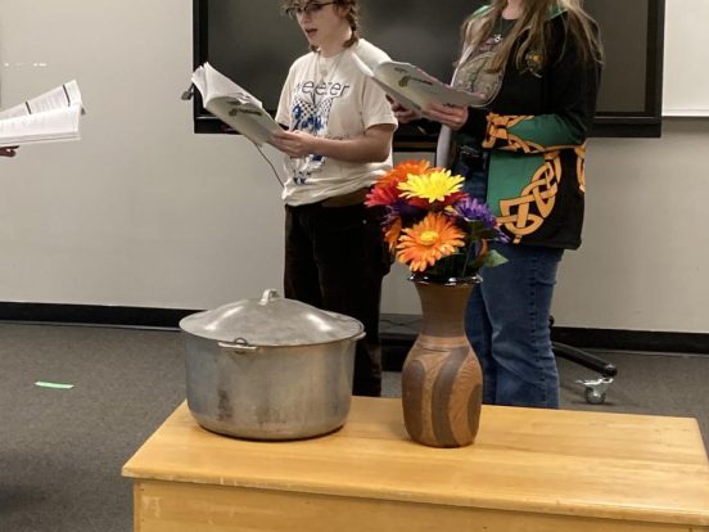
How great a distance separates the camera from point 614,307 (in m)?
4.61

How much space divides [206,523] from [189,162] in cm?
322

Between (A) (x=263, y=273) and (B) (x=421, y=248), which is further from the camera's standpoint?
(A) (x=263, y=273)

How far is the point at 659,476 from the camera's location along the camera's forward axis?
1.64 metres

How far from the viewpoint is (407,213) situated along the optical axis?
1735mm

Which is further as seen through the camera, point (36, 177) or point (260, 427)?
point (36, 177)

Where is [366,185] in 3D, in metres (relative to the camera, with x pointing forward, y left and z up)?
(2.94, -0.03, 0.19)

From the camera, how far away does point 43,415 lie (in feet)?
12.1

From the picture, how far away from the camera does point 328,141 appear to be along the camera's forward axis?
9.51ft

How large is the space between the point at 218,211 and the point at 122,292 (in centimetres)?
52

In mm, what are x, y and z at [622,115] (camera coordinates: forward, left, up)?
(4295, -897, 514)

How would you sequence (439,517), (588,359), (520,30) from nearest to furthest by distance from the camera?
(439,517)
(520,30)
(588,359)

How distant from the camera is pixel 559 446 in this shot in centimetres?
175

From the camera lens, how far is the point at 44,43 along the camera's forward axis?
4685 mm

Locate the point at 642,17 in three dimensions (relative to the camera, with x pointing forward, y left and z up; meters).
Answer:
(4.23, -0.95, 0.83)

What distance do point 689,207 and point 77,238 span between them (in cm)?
228

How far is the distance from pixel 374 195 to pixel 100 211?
10.5ft

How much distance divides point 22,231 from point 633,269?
7.64 feet

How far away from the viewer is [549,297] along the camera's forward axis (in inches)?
103

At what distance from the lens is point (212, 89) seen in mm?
2618

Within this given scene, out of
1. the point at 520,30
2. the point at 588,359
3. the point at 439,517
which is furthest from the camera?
the point at 588,359

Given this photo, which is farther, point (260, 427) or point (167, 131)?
point (167, 131)

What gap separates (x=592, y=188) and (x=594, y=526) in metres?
3.10
